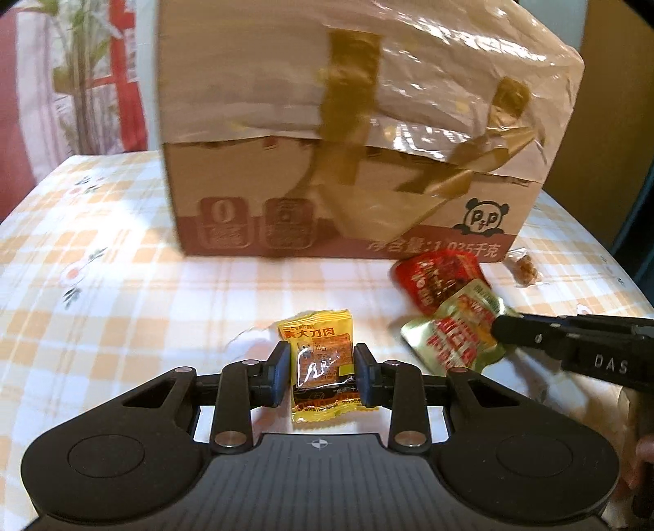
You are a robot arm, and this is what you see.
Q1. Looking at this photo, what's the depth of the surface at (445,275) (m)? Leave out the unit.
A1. 0.216

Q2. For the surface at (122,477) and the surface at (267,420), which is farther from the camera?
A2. surface at (267,420)

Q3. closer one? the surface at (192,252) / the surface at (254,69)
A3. surface at (254,69)

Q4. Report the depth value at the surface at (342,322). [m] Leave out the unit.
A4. 0.167

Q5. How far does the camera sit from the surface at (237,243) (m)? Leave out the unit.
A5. 0.216

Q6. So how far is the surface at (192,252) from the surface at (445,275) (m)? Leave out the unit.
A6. 0.192

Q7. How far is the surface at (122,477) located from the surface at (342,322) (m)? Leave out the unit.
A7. 0.138

